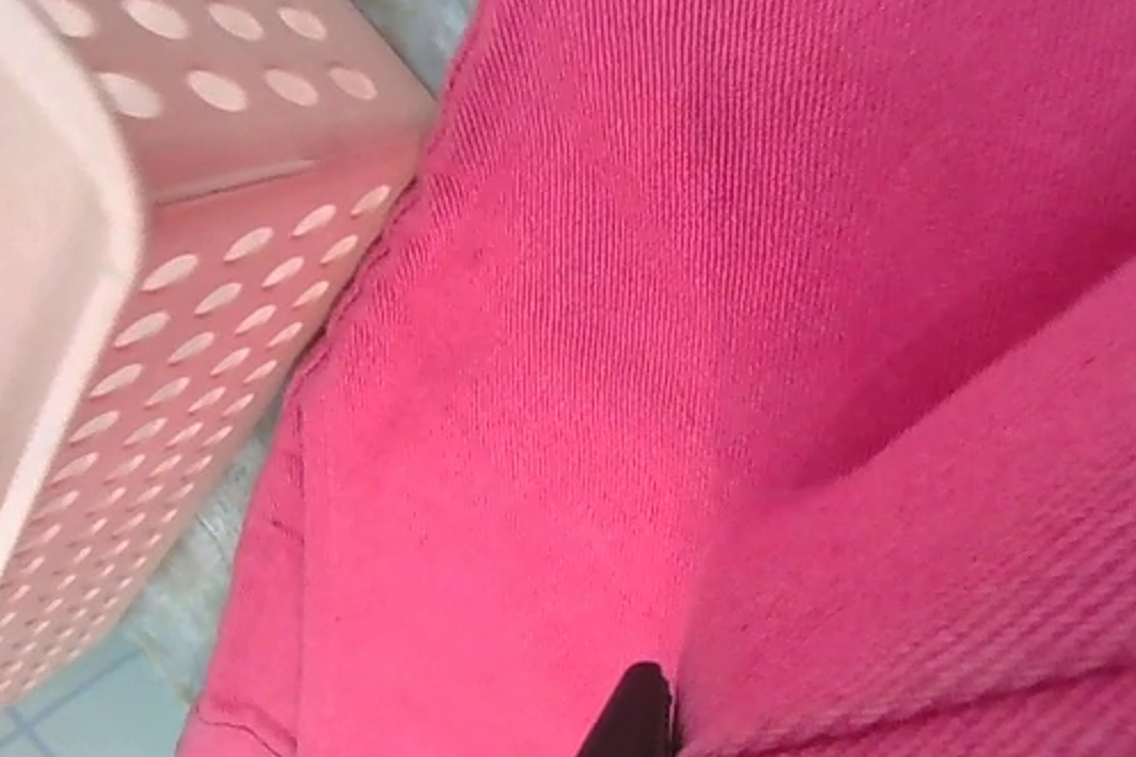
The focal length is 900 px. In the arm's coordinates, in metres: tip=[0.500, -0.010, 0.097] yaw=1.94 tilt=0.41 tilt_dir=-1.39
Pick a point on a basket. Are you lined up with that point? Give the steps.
Basket: at (188, 131)
Going straight down, the gripper lands at: (871, 420)
Offset right in the image ~ -0.089 m
Offset up in the image ~ 0.056 m
Image right, in the arm's axes = (cos(yaw), sin(yaw)) = (cos(1.94), sin(1.94)) = (-0.361, 0.933)
Image up, in the arm's axes = (-sin(yaw), cos(yaw)) = (-0.933, -0.361)
Move = offset right * image right + offset up * image up = -0.089 * (-0.361, 0.933) + 0.056 * (-0.933, -0.361) = (-0.020, -0.103) m
New position = tip + move = (0.500, -0.010) + (-0.020, -0.103) = (0.480, -0.113) m
Distance to move = sqrt((-0.020)**2 + (-0.103)**2) = 0.105 m
Lined up (within 0.02 m)? 0.105 >= 0.02, so no
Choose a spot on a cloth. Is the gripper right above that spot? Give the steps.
Cloth: at (874, 325)
Going straight down, the gripper lands at: (871, 420)
Offset right in the image ~ 0.000 m
Offset up in the image ~ 0.018 m
Image right, in the arm's axes = (cos(yaw), sin(yaw)) = (cos(1.94), sin(1.94)) = (-0.361, 0.933)
Image up, in the arm's axes = (-sin(yaw), cos(yaw)) = (-0.933, -0.361)
Move = offset right * image right + offset up * image up = 0.000 * (-0.361, 0.933) + 0.018 * (-0.933, -0.361) = (-0.017, -0.006) m
New position = tip + move = (0.500, -0.010) + (-0.017, -0.006) = (0.483, -0.016) m
Distance to move = sqrt((-0.017)**2 + (-0.006)**2) = 0.018 m
Lined up (within 0.02 m)? 0.018 < 0.02, so yes
